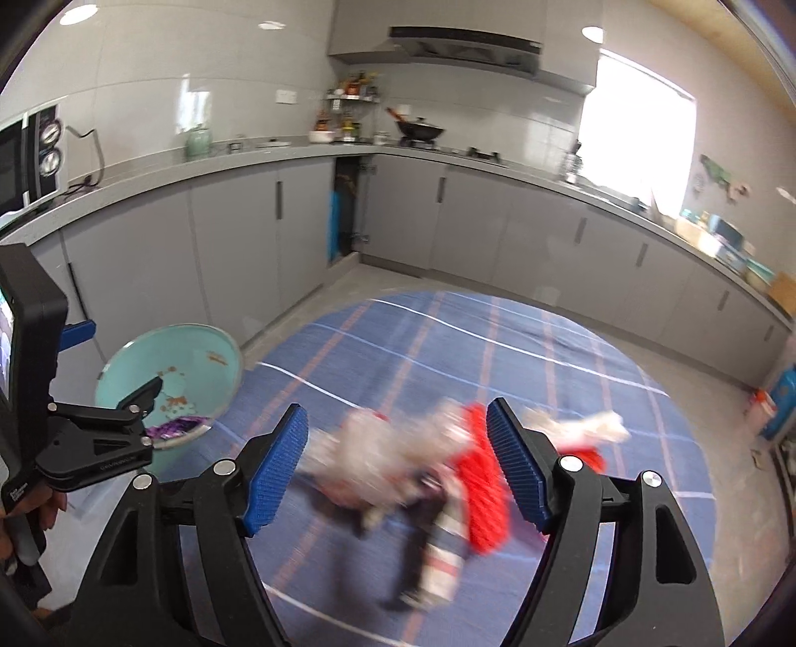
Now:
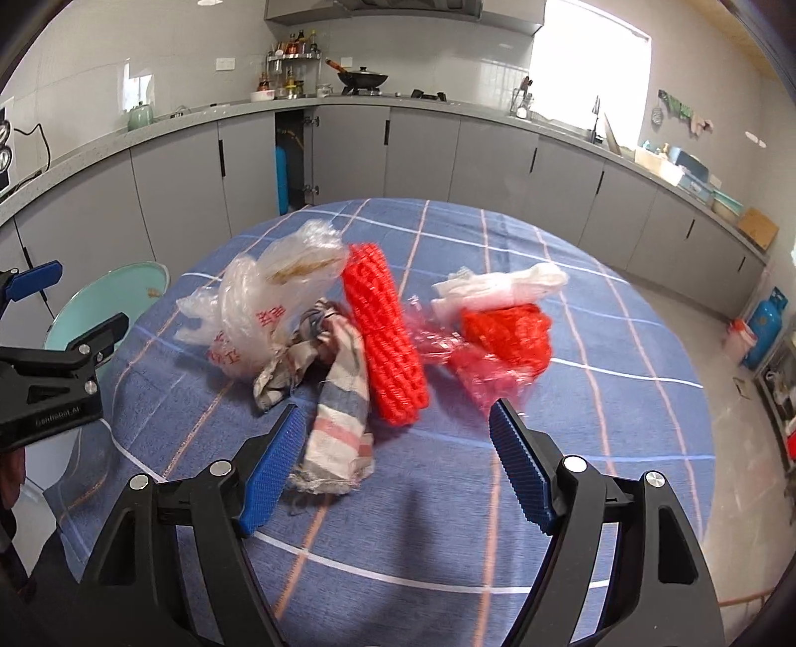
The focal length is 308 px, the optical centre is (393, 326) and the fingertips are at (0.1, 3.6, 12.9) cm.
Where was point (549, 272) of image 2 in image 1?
[613, 429]
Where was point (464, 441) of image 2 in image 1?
[525, 558]
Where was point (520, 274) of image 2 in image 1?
[589, 425]
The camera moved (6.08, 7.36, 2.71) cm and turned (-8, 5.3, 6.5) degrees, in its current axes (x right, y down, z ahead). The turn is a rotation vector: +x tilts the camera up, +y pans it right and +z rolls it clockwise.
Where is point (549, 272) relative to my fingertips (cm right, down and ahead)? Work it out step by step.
Same point in image 1: (613, 429)
Lens distortion: too large to triangulate
Estimated depth: about 20.5 cm
Right of the camera: about 11.6 cm
Down from the camera: about -4.0 cm
From the fingertips = (right, down, depth) - fingertips = (11.6, -4.0, 20.5) - (0.1, 3.6, 12.9) = (11.5, -7.6, 7.6) cm
Is that point where the fingertips would close? no
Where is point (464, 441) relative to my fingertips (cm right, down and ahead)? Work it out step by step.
Same point in image 1: (525, 558)
Lens distortion: too large to triangulate
Estimated depth: about 18.1 cm
Right of the camera: about 4.5 cm
Down from the camera: about 7.2 cm
From the fingertips = (right, down, depth) - fingertips = (4.5, 7.2, 18.1) - (0.1, 3.6, 12.9) = (4.4, 3.6, 5.2) cm
Is that point where the fingertips would close? no
